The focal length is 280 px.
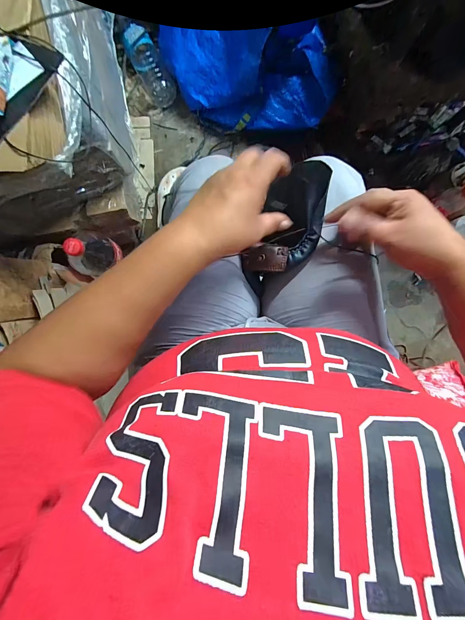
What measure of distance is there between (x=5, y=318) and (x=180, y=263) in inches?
14.64

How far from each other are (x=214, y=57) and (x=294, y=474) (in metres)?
0.844

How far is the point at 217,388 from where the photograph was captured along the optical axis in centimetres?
17.8

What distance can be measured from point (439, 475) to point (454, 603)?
47mm

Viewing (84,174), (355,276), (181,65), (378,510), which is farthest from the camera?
(181,65)

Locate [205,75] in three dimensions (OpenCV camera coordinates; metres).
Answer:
(-0.066, -0.572, 0.684)

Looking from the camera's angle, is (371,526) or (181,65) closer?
(371,526)

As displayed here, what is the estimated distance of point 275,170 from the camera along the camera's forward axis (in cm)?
27.9

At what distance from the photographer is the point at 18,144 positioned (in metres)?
0.335

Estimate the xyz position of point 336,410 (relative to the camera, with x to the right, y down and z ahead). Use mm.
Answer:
(62, 60, 166)

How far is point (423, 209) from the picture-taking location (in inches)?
10.36

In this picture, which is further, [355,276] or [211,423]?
[355,276]

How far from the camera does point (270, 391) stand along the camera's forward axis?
0.179m

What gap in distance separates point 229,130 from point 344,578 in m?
0.875

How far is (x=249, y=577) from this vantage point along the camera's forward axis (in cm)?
12.1

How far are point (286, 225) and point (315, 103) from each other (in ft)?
1.730

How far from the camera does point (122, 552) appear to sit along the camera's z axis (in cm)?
11.9

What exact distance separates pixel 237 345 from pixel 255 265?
140 millimetres

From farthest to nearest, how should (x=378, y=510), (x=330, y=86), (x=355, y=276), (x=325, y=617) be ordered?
(x=330, y=86) → (x=355, y=276) → (x=378, y=510) → (x=325, y=617)

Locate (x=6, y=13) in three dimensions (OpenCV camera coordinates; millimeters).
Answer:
(-272, -356, 337)

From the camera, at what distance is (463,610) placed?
11.4 centimetres

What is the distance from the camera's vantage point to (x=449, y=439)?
0.154m

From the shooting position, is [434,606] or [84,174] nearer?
[434,606]
